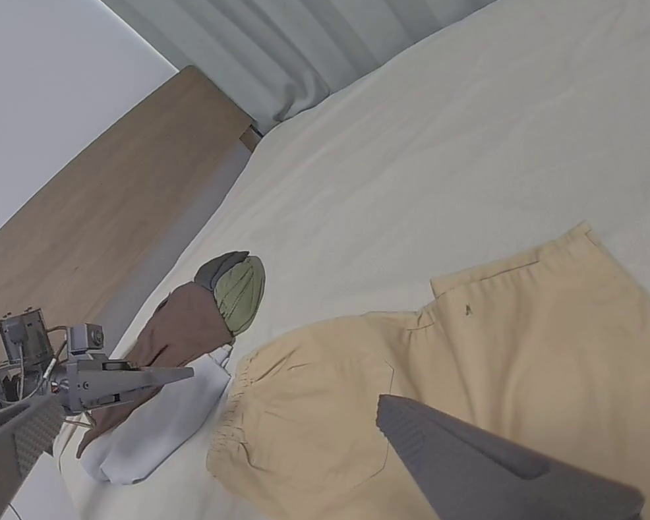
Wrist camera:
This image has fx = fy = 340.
<question>For this image, determine the depth of point (238, 92). In centimeters, please.</question>
<answer>approximately 130 cm</answer>
<question>Depth of point (382, 455) from the viewer? In centimeters, please.</question>
<answer>approximately 26 cm</answer>
<question>i need the depth for point (317, 14)
In centimeters, please.</question>
<answer>approximately 105 cm</answer>
<question>Which is nearer in depth, point (362, 132) or point (446, 296)?</question>
<answer>point (446, 296)</answer>
<question>Find the distance between point (327, 337) and the camera. In centimeters, please.</question>
<answer>approximately 38 cm</answer>
<question>Please report the distance between the lens and point (140, 0). In centimeters, please.</question>
<answer>approximately 101 cm</answer>
<question>Give an estimate of the distance between point (446, 296) and point (317, 14). In centimeters, please.</question>
<answer>approximately 116 cm</answer>
